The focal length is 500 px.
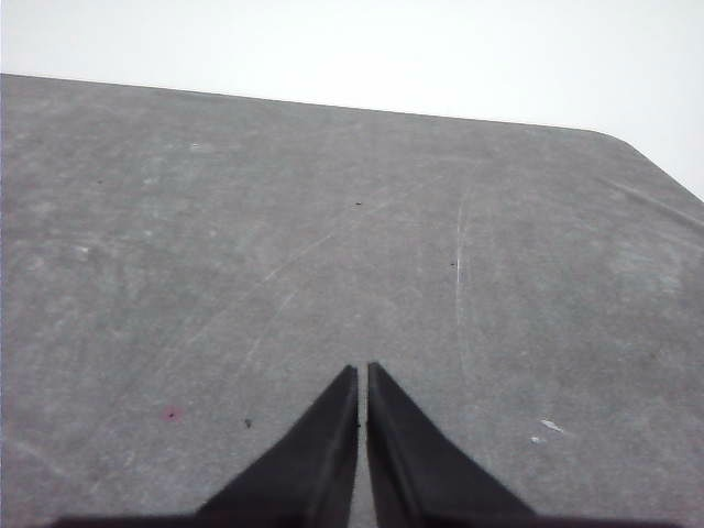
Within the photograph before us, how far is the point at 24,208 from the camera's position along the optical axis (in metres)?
0.38

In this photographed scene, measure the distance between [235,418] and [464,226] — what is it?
26.8 cm

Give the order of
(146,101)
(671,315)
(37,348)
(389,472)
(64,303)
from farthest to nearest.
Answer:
(146,101)
(671,315)
(64,303)
(37,348)
(389,472)

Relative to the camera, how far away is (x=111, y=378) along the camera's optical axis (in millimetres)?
257

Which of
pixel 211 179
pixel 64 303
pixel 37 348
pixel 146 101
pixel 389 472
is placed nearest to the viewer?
pixel 389 472

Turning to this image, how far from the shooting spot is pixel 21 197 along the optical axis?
0.40m

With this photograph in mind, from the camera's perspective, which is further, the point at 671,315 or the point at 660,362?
the point at 671,315

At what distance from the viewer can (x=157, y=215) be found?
0.40 metres

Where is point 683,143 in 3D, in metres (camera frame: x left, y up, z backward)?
(-0.456, 0.169, -0.707)

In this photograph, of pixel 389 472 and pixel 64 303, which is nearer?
pixel 389 472

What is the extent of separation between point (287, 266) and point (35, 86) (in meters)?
0.50

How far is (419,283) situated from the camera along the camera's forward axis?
35.7cm

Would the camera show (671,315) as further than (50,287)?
Yes

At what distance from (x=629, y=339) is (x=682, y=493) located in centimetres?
11.3

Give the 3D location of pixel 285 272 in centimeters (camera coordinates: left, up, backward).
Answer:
(5.4, -0.7, -35.1)

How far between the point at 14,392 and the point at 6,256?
0.13m

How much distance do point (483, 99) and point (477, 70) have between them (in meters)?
0.04

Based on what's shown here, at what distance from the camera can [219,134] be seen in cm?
55.5

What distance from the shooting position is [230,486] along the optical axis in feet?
0.24

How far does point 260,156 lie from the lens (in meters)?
0.52

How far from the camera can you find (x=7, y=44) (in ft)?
2.10

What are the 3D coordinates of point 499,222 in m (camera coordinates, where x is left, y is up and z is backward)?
(-0.124, 0.036, -0.448)

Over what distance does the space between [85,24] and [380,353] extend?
603 millimetres
